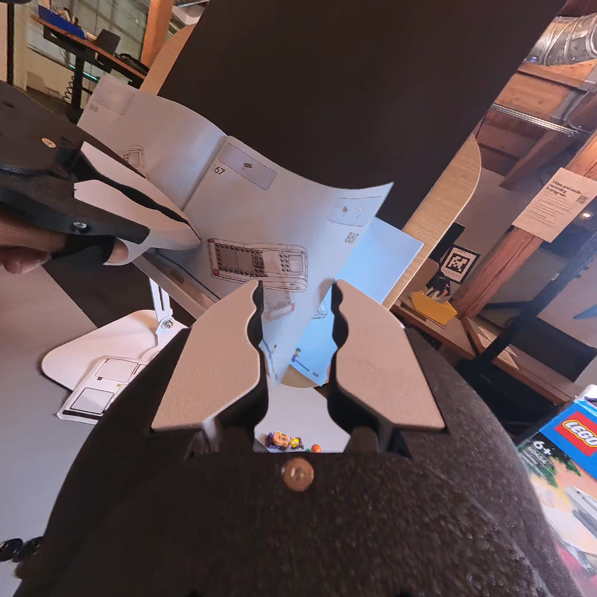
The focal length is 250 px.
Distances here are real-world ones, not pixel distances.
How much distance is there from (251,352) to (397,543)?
0.187ft

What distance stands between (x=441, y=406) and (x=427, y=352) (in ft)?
0.067

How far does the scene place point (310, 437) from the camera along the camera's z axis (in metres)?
0.344

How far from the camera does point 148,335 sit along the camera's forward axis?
35.7 cm

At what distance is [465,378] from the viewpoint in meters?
1.164

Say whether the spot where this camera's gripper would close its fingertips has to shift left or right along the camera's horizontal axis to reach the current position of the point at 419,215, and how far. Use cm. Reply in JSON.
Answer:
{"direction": "right", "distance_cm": 8.7}

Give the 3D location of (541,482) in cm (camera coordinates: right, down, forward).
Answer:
(25.9, 19.6, 26.6)

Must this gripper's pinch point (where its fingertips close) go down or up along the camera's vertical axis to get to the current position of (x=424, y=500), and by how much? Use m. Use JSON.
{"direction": "down", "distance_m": 0.045}

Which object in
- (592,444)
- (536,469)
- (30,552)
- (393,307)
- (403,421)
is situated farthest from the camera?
(393,307)

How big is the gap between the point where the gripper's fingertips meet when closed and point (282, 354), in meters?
0.060

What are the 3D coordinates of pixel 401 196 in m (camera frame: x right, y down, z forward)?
(0.075, -0.074, 0.182)

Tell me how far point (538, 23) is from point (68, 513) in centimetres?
32.5

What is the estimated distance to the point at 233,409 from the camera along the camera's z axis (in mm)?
66

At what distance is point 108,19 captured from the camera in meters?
4.455

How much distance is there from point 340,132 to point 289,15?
0.124 m

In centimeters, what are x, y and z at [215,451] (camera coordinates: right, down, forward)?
(-2.2, 4.1, 6.6)

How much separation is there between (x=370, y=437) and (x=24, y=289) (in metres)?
0.472

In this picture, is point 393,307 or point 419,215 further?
point 393,307

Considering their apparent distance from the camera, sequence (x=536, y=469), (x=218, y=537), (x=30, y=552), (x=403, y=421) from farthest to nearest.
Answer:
(x=536, y=469)
(x=30, y=552)
(x=403, y=421)
(x=218, y=537)

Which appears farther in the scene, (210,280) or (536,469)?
(536,469)

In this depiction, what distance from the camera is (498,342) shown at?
1084 millimetres

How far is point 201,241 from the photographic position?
0.216 m

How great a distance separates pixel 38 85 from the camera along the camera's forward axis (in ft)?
13.929

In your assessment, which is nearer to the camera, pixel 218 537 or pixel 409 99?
pixel 218 537

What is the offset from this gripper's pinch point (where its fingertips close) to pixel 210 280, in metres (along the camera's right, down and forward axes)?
(-0.074, -0.007, 0.068)

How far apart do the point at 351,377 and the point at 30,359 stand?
14.03 inches

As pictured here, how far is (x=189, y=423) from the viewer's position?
2.45 inches
